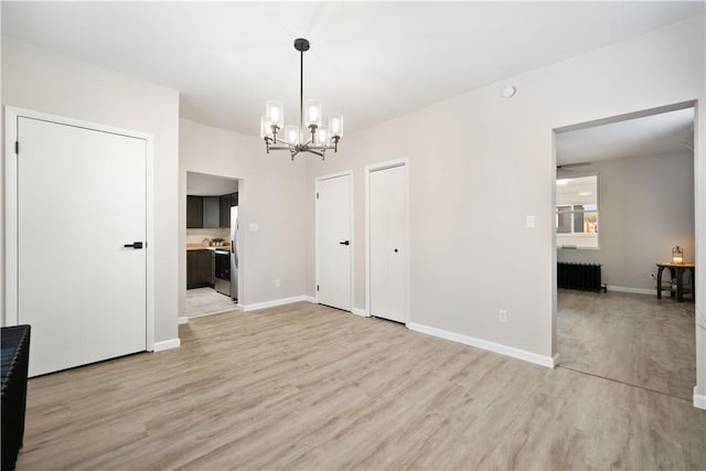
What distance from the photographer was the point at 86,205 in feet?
8.66

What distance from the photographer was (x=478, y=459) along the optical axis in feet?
5.15

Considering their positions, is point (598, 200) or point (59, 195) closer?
point (59, 195)

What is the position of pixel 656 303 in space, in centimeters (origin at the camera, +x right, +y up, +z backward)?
(503, -113, -493)

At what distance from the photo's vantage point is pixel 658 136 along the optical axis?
4.57 metres

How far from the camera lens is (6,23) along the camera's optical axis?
2170 millimetres

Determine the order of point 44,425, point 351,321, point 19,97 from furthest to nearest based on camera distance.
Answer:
point 351,321 → point 19,97 → point 44,425

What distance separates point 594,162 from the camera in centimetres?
630

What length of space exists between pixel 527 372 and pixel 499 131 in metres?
2.26

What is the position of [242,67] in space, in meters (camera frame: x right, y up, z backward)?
(-1.02, 1.54, -2.74)

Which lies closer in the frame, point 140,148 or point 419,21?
point 419,21

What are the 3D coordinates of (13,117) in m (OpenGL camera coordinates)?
(-2.67, 0.93, -2.35)

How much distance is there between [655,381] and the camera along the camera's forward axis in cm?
237

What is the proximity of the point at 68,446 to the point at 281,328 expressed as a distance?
220 centimetres

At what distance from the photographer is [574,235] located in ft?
22.2

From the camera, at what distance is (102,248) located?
2719mm

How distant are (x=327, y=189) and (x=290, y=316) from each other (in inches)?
81.3

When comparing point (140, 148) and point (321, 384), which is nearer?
point (321, 384)

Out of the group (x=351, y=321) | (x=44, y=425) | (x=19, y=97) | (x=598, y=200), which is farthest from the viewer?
(x=598, y=200)

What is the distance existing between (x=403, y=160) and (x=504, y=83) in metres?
1.34

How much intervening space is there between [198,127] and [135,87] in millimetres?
1204

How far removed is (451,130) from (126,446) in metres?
3.76

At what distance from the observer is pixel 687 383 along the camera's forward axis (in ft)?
7.63
